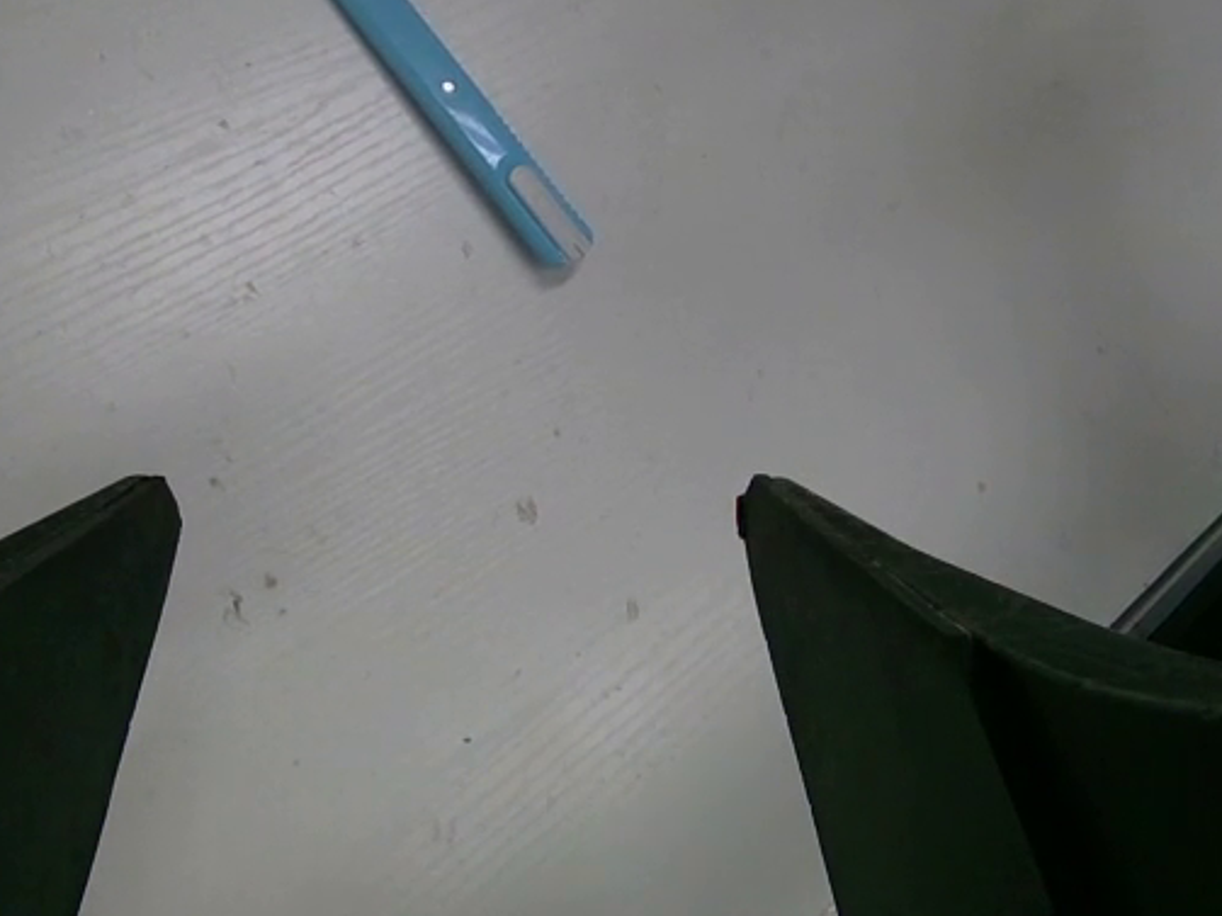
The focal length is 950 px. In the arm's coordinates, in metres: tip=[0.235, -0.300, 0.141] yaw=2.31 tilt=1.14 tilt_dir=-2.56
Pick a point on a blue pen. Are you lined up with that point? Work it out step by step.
Blue pen: pixel (443, 83)
Going straight down, the gripper lands at: (335, 549)
Gap right in the picture ~ 0.028 m
Gap up in the picture ~ 0.144 m
Picture right, in the arm's axes = (cos(yaw), sin(yaw)) = (cos(2.31), sin(2.31)) = (-0.674, 0.739)
Picture up, in the arm's axes = (-sin(yaw), cos(yaw)) = (-0.739, -0.674)
Move = gap right * picture right + gap up * picture up = 0.028 * (-0.674, 0.739) + 0.144 * (-0.739, -0.674) = (-0.125, -0.076) m
Goal = tip + move = (0.235, -0.300) + (-0.125, -0.076) = (0.110, -0.376) m
Distance to move = sqrt((-0.125)**2 + (-0.076)**2) = 0.146 m
Lined up (within 0.02 m)? 0.146 >= 0.02, so no
